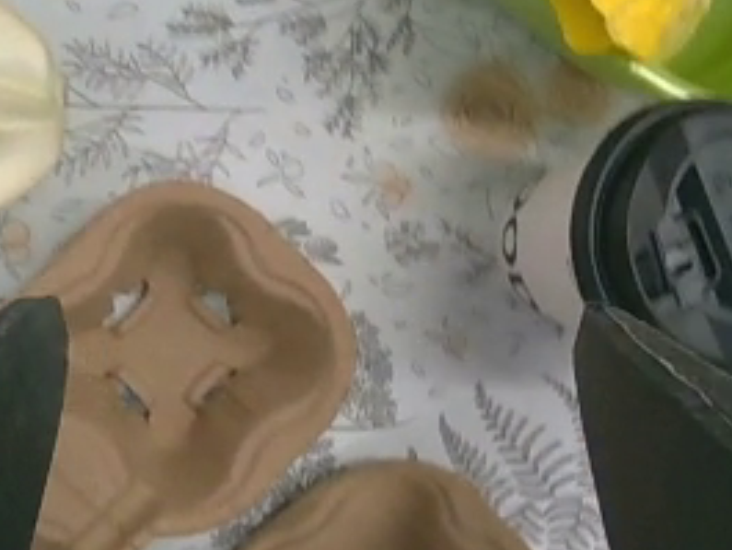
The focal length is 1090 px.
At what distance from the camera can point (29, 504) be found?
13.9 cm

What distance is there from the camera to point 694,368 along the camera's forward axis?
120mm

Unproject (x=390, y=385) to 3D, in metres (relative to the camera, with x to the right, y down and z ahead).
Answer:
(0.009, 0.043, 0.429)

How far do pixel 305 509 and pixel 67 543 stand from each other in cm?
8.8

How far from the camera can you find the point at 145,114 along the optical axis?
1.327 ft

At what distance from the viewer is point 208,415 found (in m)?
0.395

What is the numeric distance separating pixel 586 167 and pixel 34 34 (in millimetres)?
178

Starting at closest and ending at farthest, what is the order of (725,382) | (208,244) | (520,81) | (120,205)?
(725,382), (120,205), (208,244), (520,81)

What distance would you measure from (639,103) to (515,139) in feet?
0.193

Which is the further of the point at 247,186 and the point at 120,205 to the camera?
the point at 247,186

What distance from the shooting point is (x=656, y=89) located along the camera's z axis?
37.6 centimetres

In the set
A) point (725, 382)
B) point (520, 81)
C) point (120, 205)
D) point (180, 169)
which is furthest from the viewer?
point (520, 81)

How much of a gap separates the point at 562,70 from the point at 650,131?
0.125 metres

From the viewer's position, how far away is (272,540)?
0.396 metres

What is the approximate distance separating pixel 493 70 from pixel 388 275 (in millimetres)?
94

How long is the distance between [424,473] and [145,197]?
0.142 metres

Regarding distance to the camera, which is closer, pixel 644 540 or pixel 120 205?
pixel 644 540

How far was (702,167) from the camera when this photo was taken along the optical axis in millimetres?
332

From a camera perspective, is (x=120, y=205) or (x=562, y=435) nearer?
(x=120, y=205)

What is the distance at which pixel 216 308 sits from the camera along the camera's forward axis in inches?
16.12

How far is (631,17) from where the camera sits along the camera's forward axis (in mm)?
326

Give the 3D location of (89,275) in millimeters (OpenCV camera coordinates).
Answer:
(-91, 0, 354)

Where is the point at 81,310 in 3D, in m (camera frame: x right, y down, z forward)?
(-0.098, 0.012, 0.374)
